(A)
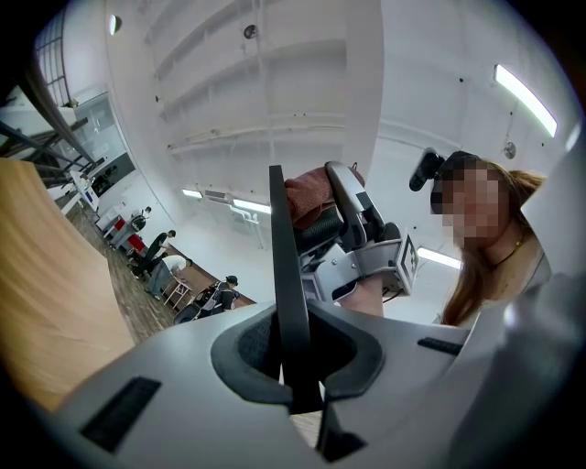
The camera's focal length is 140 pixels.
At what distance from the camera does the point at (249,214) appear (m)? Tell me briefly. Looks like 3.05 m.
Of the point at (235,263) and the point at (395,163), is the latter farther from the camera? no
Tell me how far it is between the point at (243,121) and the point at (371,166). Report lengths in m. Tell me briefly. About 2.52 m apart.
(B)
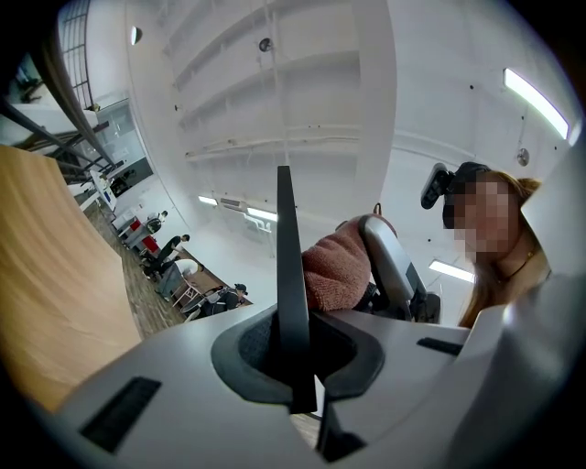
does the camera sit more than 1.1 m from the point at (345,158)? yes
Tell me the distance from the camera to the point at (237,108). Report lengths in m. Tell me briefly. About 2.30 m from the camera.
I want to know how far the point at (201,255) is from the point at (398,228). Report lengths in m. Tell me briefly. About 5.67 m apart.
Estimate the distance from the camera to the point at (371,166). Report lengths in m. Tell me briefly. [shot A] Roughly 1.95 m from the viewpoint.
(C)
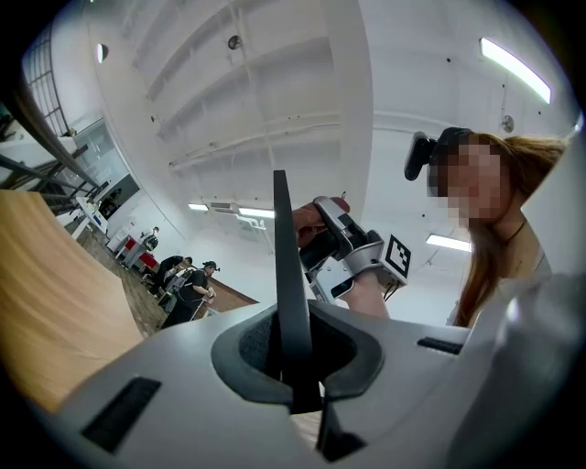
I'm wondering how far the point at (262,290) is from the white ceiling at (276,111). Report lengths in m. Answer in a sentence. I'd say 3.93 m.
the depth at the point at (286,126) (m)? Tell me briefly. Roughly 2.01 m.
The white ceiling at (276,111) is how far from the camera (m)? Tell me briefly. Estimated at 1.89 m.
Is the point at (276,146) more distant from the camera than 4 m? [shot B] no
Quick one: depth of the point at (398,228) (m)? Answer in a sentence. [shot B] That's 2.26 m.
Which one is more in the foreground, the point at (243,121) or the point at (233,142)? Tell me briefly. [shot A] The point at (243,121), I think.
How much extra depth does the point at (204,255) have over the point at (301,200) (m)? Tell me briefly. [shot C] Approximately 1.45 m.
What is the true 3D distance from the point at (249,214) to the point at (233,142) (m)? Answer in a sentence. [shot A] I get 1.68 m.
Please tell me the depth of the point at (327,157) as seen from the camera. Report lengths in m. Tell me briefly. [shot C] Maybe 2.15 m.
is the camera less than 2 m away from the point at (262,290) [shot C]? no
